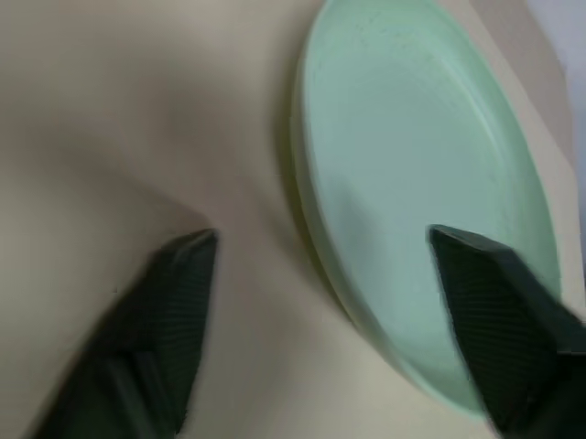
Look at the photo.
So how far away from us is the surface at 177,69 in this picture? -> 11 centimeters
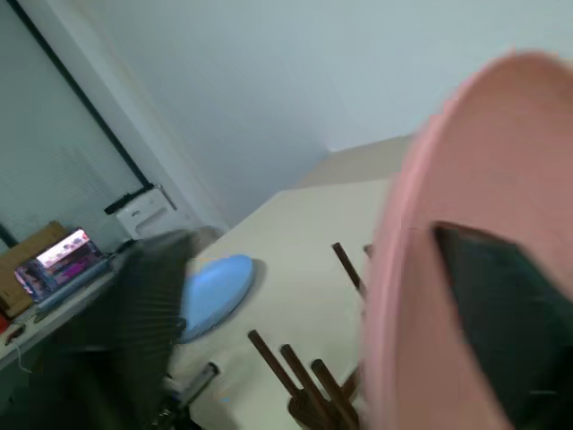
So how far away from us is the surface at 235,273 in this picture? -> 61 centimeters
